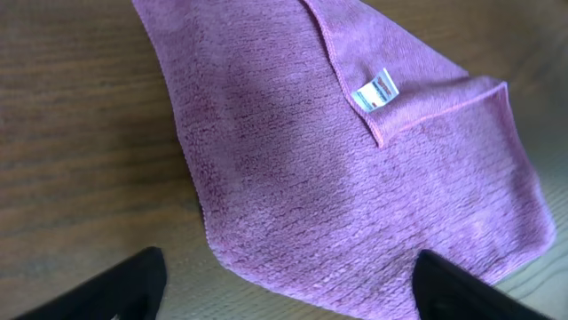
Question: Is the small white tag small enough across to fit a 0.01 m opening?
Options: No | Yes
Answer: No

Question: distance camera the cloth
Options: 0.351 m | 0.606 m | 0.203 m | 0.118 m
Answer: 0.203 m

Question: distance from camera to the small white tag?
Options: 0.506 m | 0.227 m | 0.339 m | 0.756 m
Answer: 0.227 m

